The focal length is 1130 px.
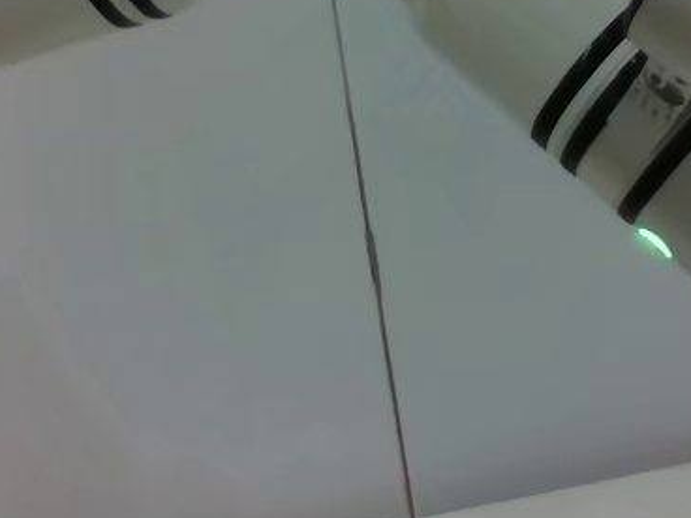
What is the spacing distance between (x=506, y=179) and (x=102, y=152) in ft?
0.935

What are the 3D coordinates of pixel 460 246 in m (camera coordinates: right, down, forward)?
(0.084, -0.009, 0.820)

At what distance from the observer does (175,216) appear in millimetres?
799

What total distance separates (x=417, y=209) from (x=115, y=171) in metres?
0.213

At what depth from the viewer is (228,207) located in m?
0.801

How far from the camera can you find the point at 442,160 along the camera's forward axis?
811 millimetres

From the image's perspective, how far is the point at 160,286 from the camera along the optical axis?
804mm

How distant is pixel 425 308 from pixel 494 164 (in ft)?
0.381

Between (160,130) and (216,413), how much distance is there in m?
0.205

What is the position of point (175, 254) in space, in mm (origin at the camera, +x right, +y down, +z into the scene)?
(-119, -3, 802)

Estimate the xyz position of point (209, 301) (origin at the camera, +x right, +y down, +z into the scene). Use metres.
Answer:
(-0.096, 0.030, 0.808)

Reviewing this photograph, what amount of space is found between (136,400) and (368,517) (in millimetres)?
188

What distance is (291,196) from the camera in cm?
80.4

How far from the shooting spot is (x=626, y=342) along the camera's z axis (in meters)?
0.840

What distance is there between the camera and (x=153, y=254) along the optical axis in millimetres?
801

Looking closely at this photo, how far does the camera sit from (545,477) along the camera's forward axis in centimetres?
84.5

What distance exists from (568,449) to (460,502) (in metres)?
0.088

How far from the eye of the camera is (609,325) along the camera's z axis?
2.747ft
